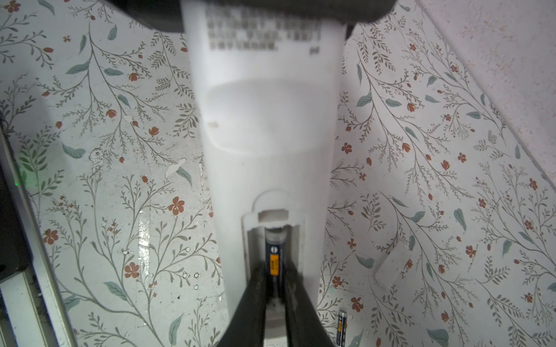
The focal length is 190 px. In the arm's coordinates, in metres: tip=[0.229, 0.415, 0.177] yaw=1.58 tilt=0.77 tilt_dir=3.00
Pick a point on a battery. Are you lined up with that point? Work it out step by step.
Battery: at (274, 255)
Where the gripper would land, going straight down: (273, 279)
Gap right in the image ≈ -0.002 m
Gap up in the image ≈ 0.011 m
Image right, in the arm's axes = (cos(yaw), sin(yaw)) = (cos(1.58), sin(1.58)) = (-0.009, 1.000)
Image up, in the arm's axes = (-sin(yaw), cos(yaw)) = (-1.000, -0.009)
Move = gap right * image right + gap up * image up = -0.002 * (-0.009, 1.000) + 0.011 * (-1.000, -0.009) = (-0.011, -0.002) m
Goal = tip + move = (0.229, 0.415) + (-0.011, -0.002) = (0.218, 0.413) m
Distance to move = sqrt((-0.011)^2 + (-0.002)^2) = 0.011 m
Lined up (within 0.02 m)? 0.011 < 0.02, so yes
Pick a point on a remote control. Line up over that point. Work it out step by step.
Remote control: at (264, 120)
Where the gripper would land, going straight down: (273, 279)
Gap right in the image ≈ -0.010 m
Gap up in the image ≈ 0.052 m
Image right, in the arm's axes = (cos(yaw), sin(yaw)) = (cos(1.58), sin(1.58)) = (-0.009, 1.000)
Image up, in the arm's axes = (-sin(yaw), cos(yaw)) = (-1.000, -0.009)
Move = gap right * image right + gap up * image up = -0.010 * (-0.009, 1.000) + 0.052 * (-1.000, -0.009) = (-0.052, -0.010) m
Goal = tip + move = (0.229, 0.415) + (-0.052, -0.010) = (0.177, 0.405) m
Distance to move = sqrt((-0.052)^2 + (-0.010)^2) = 0.053 m
Lined up to begin with (within 0.02 m)? 0.053 >= 0.02, so no
